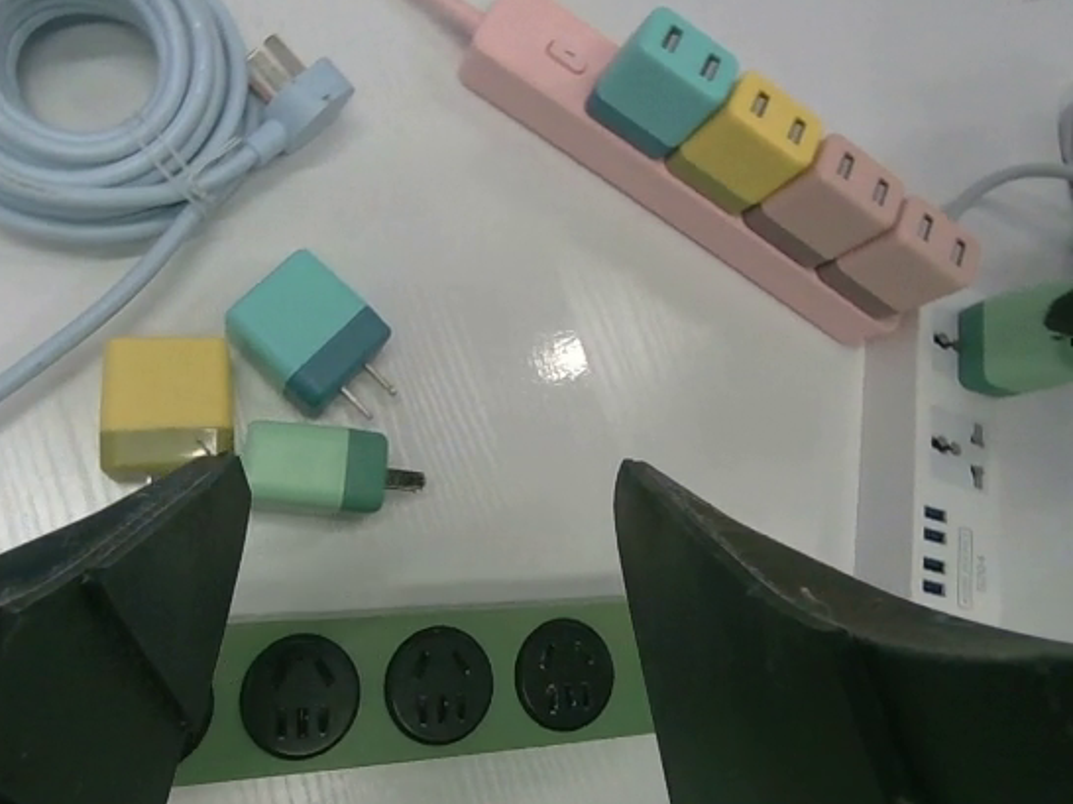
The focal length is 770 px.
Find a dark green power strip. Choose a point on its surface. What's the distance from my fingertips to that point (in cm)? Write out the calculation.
Where the fingertips would meet: pixel (429, 468), depth ≈ 15.0 cm
Dark green power strip: pixel (407, 683), depth ≈ 24.7 cm
Ahead = object depth − fingertip depth = 24.7 − 15.0 = 9.7 cm
Right of the fingertips ≈ -1.0 cm
Down from the fingertips ≈ 8.0 cm
Total distance = √(ahead² + right² + down²) = √(9.7² + (-1.0)² + 8.0²) = 12.6 cm
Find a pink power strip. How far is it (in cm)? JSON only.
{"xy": [645, 175], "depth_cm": 33.6}
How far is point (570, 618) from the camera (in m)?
0.270
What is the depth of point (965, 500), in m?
0.336
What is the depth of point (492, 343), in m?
0.316
